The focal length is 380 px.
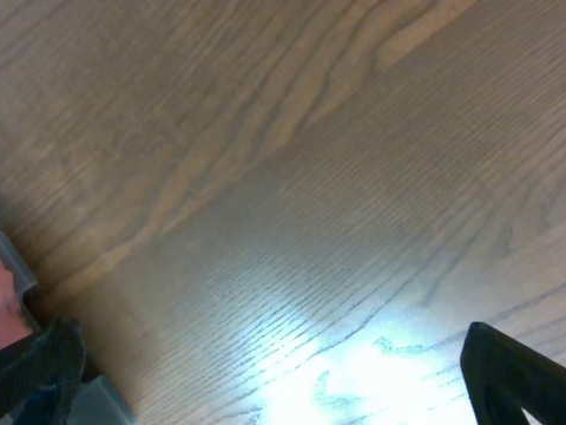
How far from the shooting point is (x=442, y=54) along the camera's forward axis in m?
0.295

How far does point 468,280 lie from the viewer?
0.321 m

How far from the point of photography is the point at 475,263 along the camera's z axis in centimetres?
31.9

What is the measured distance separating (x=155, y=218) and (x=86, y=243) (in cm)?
6.8

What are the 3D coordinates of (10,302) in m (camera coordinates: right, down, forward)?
(-0.227, 0.075, 0.310)

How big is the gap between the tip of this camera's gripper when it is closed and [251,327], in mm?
251

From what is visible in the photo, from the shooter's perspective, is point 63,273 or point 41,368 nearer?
point 41,368

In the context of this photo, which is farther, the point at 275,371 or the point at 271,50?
the point at 275,371

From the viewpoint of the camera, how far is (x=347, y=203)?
316 mm

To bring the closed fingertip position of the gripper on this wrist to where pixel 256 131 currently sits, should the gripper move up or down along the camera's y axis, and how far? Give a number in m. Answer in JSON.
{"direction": "up", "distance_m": 0.100}

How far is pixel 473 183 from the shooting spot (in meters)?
0.309

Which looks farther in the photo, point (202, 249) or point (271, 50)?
point (202, 249)

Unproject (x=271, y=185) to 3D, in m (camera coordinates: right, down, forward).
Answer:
(-0.009, -0.022, 0.316)

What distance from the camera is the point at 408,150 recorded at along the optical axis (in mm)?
307

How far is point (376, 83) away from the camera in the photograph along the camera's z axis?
0.985 ft

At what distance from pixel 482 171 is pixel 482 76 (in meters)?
0.074

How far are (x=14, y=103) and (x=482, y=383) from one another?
0.379m

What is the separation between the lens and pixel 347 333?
1.092 feet

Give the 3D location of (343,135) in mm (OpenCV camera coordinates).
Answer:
(48, -62, 307)

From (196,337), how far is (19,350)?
28.1cm

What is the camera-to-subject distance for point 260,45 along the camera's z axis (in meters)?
0.300

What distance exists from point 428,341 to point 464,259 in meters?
0.077

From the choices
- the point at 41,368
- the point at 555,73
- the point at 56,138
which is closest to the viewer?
the point at 41,368

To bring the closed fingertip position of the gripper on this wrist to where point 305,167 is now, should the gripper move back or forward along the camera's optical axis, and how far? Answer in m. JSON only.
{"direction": "forward", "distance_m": 0.218}

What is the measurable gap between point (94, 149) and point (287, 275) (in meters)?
0.195

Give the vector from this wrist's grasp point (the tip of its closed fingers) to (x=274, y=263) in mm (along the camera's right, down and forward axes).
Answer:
(-5, 9, 231)

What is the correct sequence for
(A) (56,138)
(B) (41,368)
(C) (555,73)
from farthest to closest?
(A) (56,138) → (C) (555,73) → (B) (41,368)
